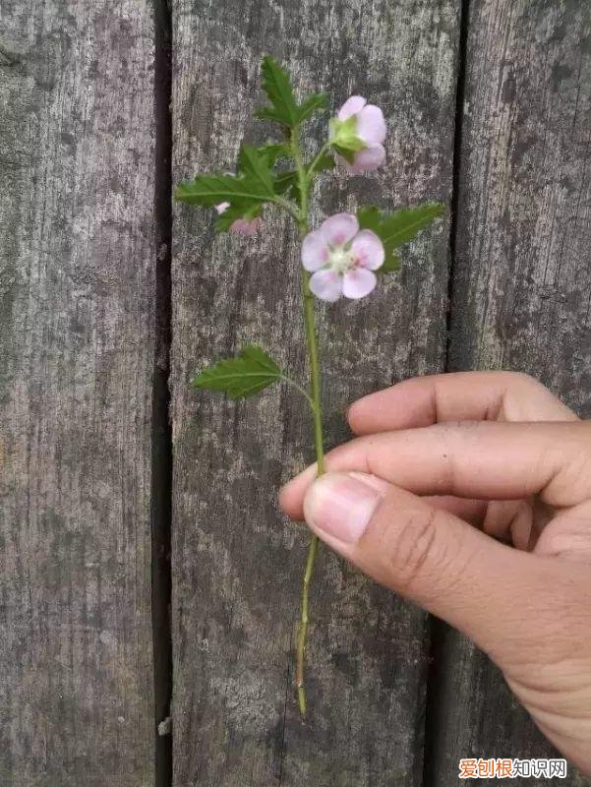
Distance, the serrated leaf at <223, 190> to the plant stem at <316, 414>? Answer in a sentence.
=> In the real scene, the serrated leaf at <223, 190> and the plant stem at <316, 414> are separated by 66 mm, point to point.
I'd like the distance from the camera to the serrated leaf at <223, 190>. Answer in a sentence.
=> Relative to the camera, the serrated leaf at <223, 190> sits at a depth of 236 mm.
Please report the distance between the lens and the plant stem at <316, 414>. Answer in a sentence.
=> From the lens, the plant stem at <316, 414> is about 263 mm away.
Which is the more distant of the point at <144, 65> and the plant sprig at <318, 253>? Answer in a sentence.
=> Comparing the point at <144, 65> with the plant sprig at <318, 253>, the object at greater depth is the point at <144, 65>.
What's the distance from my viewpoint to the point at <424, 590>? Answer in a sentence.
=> Relative to the camera, the point at <424, 590> sits at a depth of 244 mm.
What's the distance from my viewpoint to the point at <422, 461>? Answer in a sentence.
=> The depth of the point at <422, 461> is 271 mm.
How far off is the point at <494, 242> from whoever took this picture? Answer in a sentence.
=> The z-distance from the camera to the point at <494, 242> is 301 mm.
